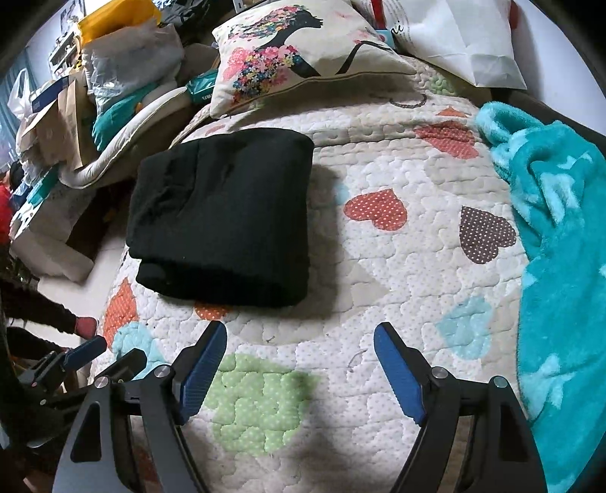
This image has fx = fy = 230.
Input: i need the depth for the surface at (444, 107)
Output: About 296 mm.
Input: What depth does the camera see the surface at (392, 186) at?
Output: About 232 mm.
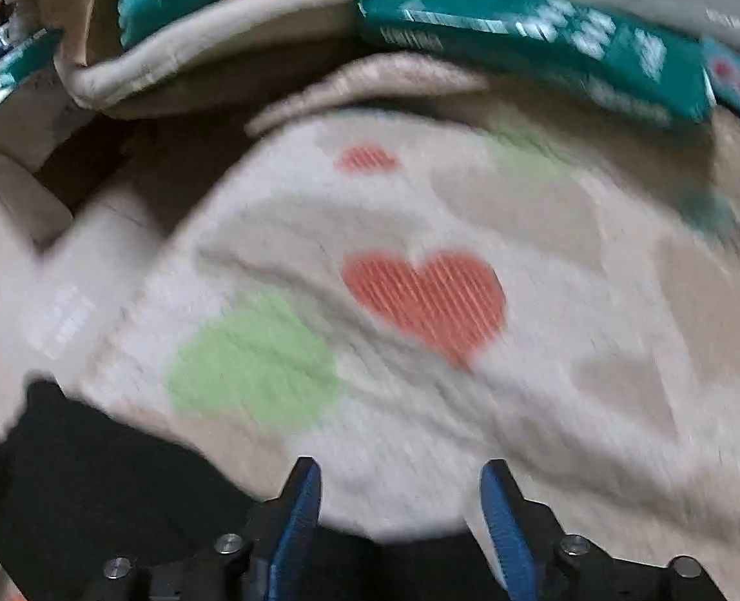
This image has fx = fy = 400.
Input: i need the depth for the surface at (328, 342)
Output: About 201 mm.
Input: What depth does the camera see the surface at (735, 421) at?
Output: About 153 mm.
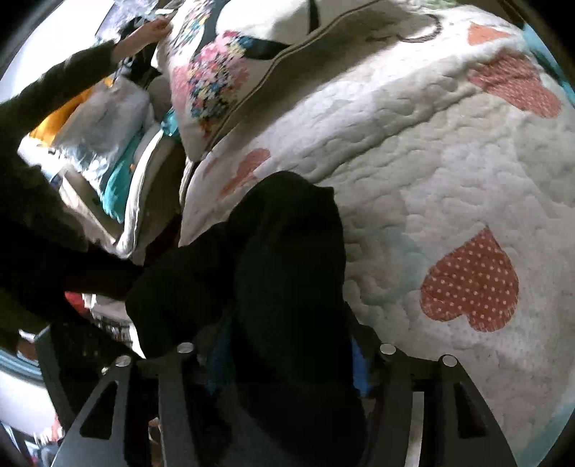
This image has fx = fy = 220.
Input: i need the depth for the surface at (253, 241)
Output: About 121 mm.
Input: What depth does the camera see the surface at (301, 275) at?
Output: About 106 mm.
